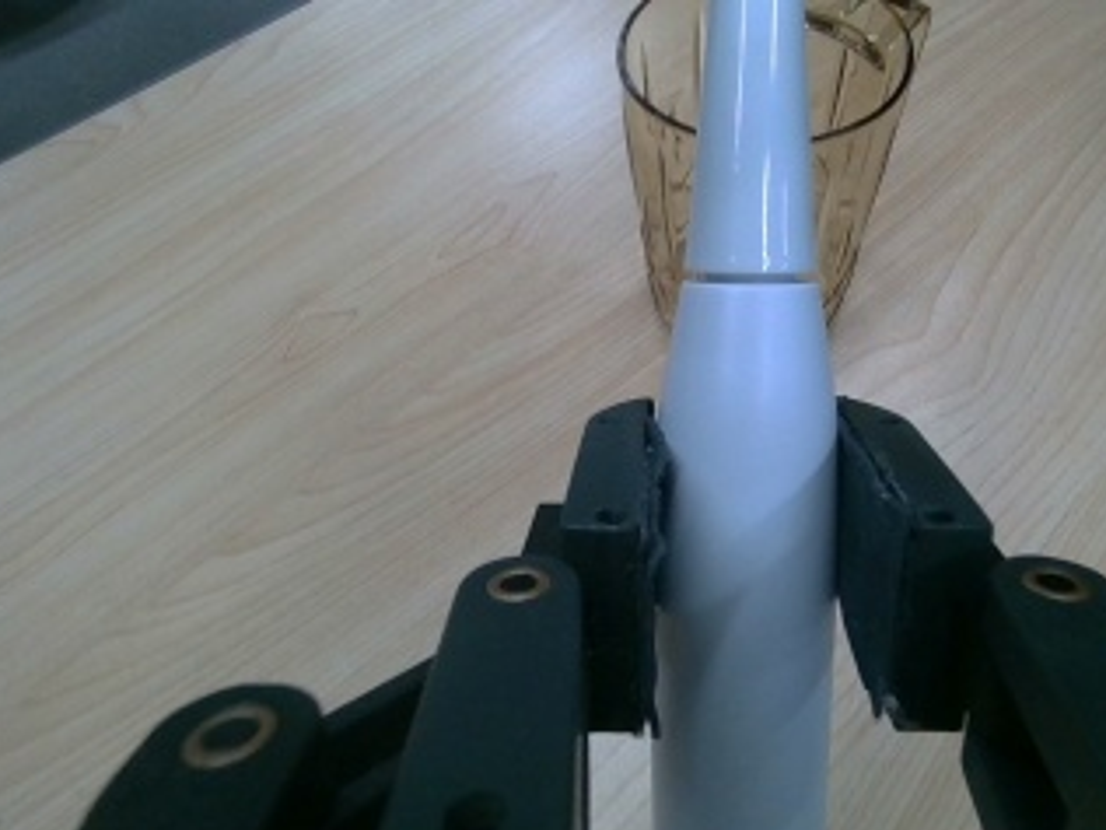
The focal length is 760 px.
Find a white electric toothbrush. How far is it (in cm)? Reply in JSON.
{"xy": [750, 390], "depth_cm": 8.9}
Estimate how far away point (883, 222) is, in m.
0.299
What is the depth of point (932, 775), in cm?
20.1
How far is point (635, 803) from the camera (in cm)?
20.1
